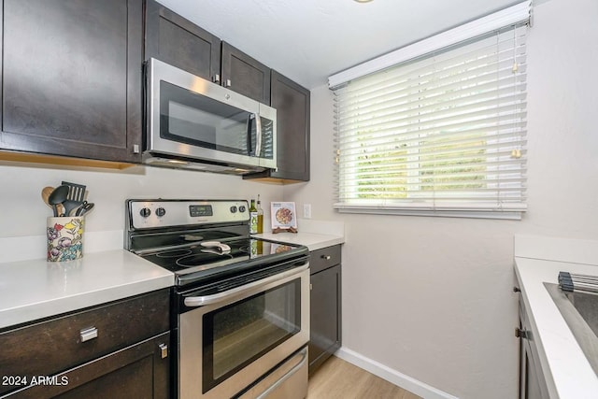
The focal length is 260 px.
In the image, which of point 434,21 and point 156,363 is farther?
point 434,21

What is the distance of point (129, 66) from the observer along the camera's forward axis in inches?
45.6

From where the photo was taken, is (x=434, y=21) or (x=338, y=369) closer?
(x=434, y=21)

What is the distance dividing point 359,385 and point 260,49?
228 centimetres

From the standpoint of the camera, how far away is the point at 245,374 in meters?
1.19

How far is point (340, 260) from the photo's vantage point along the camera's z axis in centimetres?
200

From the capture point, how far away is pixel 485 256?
4.65ft

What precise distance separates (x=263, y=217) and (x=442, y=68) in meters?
1.62

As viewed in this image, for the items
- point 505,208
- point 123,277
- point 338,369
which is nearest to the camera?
point 123,277

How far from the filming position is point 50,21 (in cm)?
96

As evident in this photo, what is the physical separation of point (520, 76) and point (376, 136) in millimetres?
796

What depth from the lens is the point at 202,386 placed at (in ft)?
3.37

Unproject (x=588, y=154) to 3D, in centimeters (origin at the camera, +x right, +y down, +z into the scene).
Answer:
(131, -20, 116)

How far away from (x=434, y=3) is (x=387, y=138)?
750 mm

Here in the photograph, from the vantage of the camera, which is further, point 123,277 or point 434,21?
point 434,21

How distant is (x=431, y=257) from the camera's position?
1.60 metres

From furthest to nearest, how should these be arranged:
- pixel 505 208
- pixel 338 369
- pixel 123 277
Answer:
pixel 338 369 > pixel 505 208 > pixel 123 277

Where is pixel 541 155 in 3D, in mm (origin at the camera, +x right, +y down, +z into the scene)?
(1195, -216, 1270)

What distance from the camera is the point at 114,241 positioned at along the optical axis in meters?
1.38

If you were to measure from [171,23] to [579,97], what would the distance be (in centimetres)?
197

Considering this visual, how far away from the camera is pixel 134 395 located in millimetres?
886

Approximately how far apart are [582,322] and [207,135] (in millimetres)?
1555

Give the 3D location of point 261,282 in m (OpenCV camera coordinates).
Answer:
(-0.18, 0.39, 1.21)
